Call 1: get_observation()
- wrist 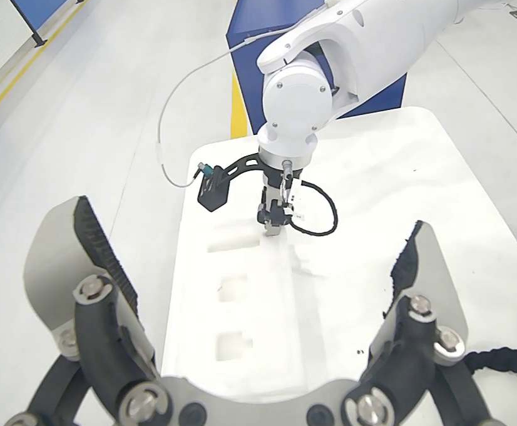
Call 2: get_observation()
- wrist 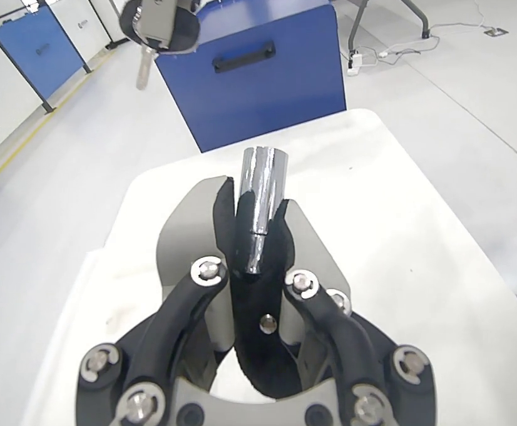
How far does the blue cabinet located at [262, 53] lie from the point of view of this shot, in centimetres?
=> About 62 centimetres
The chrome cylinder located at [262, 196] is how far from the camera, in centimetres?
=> About 12 centimetres
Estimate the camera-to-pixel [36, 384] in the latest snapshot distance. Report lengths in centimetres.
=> About 37 centimetres
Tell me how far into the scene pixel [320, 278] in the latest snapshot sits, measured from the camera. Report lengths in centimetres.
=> About 9 centimetres
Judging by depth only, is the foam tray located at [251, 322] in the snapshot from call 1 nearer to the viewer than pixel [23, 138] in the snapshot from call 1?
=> Yes
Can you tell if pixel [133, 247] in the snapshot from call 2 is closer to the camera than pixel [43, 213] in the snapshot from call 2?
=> Yes
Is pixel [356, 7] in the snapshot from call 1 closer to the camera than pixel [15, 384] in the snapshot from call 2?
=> Yes
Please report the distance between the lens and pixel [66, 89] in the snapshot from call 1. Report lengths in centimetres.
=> About 257 centimetres
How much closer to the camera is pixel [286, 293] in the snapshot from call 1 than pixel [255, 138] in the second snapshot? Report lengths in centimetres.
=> 24 centimetres
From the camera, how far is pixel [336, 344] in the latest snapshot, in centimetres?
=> About 7 centimetres
